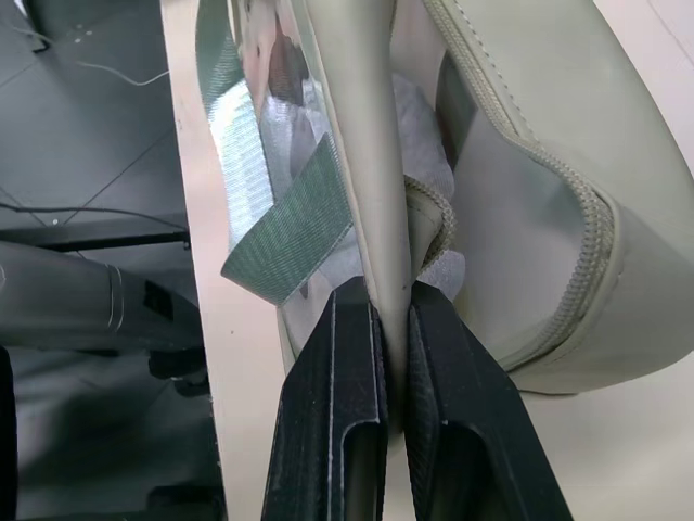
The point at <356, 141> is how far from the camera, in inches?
Somewhere near 3.0 in.
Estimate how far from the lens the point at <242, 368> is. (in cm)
It's about 22.9 cm away.
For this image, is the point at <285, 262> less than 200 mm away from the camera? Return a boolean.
True
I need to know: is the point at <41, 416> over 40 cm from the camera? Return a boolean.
True
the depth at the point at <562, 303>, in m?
Around 0.084 m.
